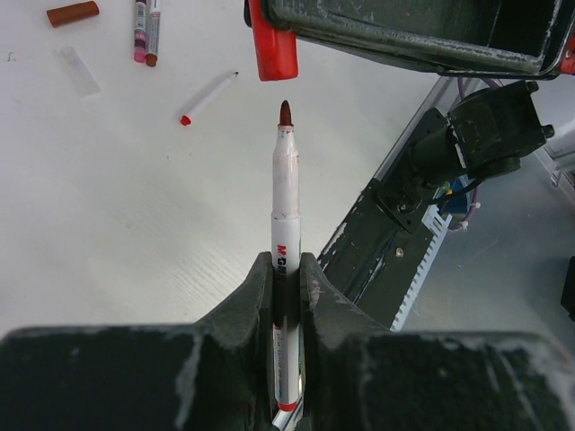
camera depth of the spot at [268, 13] (centimetres) = 8.0
closer to camera (the spot at [519, 47] vs the spot at [214, 361]) = spot at [214, 361]
the spot at [239, 254] to the spot at [57, 389] straight line (centimetres) = 29.4
depth to the spot at [508, 48] (centimetres) = 10.2
z offset the spot at [386, 324] from the spot at [57, 389] (centimetres) = 35.1
